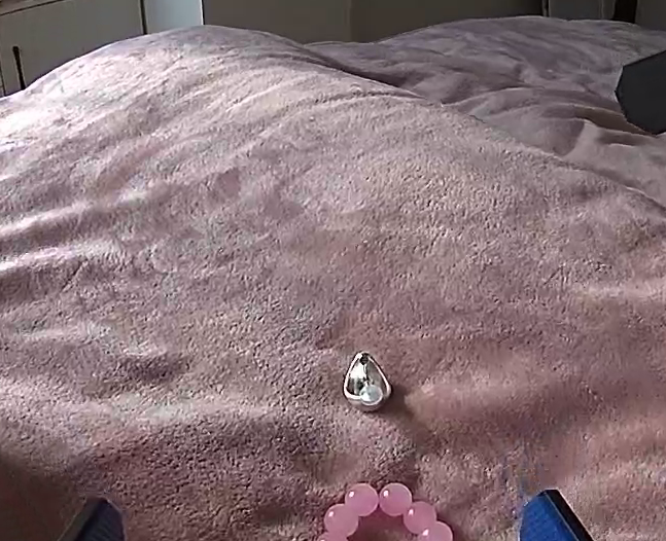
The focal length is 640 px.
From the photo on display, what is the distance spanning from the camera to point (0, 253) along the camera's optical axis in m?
0.347

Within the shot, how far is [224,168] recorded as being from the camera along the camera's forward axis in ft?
1.280

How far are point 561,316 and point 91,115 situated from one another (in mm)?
384

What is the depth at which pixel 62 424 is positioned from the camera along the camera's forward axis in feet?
0.790

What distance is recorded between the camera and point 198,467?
8.91 inches

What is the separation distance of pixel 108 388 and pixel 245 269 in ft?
0.316

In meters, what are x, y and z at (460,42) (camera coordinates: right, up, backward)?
(0.177, 0.319, -0.829)

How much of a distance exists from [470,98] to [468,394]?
0.398m

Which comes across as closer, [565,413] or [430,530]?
[430,530]

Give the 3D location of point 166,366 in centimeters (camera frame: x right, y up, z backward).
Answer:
(-7.6, -4.3, -27.8)

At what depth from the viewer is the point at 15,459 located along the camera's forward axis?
225mm

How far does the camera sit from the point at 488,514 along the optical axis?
216mm

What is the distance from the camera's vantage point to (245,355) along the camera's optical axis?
28.2 centimetres

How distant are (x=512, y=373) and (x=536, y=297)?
0.042 m

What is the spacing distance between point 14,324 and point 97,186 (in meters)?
0.129

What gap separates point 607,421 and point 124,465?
0.194 m

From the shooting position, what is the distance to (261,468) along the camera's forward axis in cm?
22.8

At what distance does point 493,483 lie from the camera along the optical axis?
0.226m

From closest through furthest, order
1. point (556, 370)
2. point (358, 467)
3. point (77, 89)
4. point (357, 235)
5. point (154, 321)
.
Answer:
point (358, 467) < point (556, 370) < point (154, 321) < point (357, 235) < point (77, 89)

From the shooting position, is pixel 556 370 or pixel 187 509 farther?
pixel 556 370

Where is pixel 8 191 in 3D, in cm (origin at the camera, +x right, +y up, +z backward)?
(-22.3, 5.9, -39.6)

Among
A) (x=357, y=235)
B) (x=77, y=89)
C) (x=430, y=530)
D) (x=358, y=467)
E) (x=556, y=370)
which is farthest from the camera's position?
(x=77, y=89)

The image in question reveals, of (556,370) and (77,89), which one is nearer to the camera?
(556,370)
